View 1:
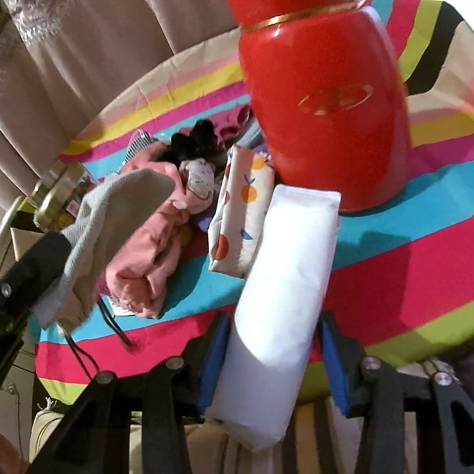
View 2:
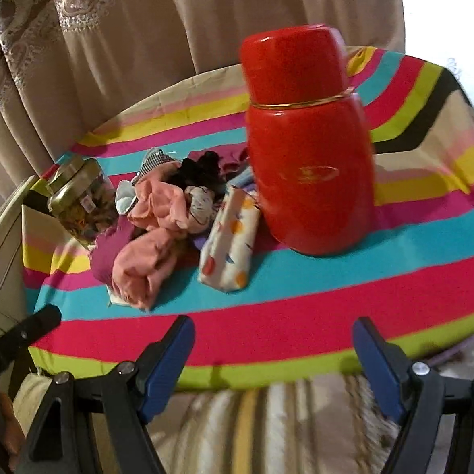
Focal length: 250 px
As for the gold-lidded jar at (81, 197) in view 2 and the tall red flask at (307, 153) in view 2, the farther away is the gold-lidded jar.
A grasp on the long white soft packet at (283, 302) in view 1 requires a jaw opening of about 3.7 cm.
